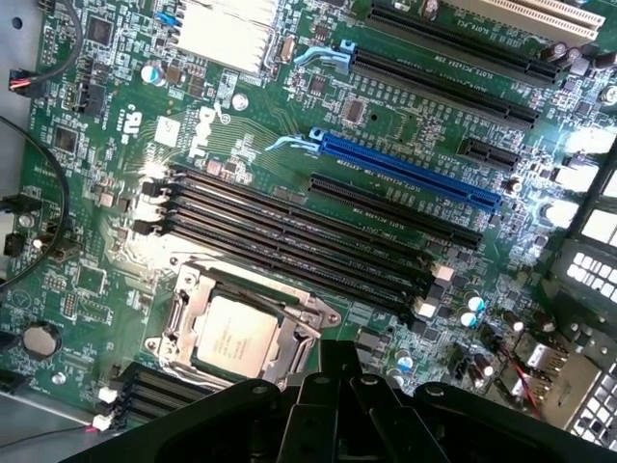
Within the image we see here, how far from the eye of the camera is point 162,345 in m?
0.22

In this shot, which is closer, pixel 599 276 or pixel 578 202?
pixel 599 276

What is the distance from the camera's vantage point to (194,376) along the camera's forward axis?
22.5cm

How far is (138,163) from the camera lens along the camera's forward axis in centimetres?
20.0

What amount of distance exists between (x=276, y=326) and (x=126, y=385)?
9.4 centimetres

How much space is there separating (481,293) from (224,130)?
158 millimetres

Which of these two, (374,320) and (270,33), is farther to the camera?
(374,320)

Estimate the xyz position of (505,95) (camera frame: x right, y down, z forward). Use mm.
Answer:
(93, -66, 176)

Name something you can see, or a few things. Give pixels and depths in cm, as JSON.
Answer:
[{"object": "green motherboard", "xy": [115, 194], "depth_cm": 20.5}, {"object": "cpu", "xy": [233, 339], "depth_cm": 21.0}]

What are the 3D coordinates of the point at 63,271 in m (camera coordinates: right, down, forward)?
(-0.143, 0.021, 0.219)

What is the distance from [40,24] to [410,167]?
21.0cm

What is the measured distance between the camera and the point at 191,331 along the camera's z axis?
0.696 feet

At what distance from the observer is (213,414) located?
86 millimetres

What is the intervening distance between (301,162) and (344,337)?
9.9cm

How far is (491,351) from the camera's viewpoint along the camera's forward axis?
190 mm

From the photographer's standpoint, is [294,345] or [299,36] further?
[294,345]

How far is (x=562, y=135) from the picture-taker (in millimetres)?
178

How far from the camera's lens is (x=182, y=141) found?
0.640 feet
